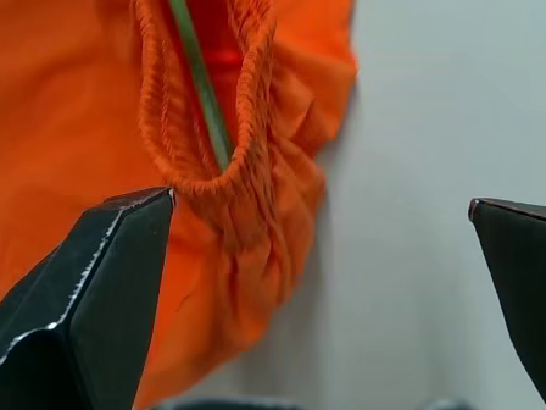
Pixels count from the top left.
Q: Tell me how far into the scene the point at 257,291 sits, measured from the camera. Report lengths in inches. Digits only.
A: 5.8
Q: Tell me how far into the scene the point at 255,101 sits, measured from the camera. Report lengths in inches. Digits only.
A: 5.3
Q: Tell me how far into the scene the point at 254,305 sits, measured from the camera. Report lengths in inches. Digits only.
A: 5.9
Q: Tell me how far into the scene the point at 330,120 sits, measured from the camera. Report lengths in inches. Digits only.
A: 7.5
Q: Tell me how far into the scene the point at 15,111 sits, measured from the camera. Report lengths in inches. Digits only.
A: 8.2
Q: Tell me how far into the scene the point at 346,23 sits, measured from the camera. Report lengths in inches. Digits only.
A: 8.4
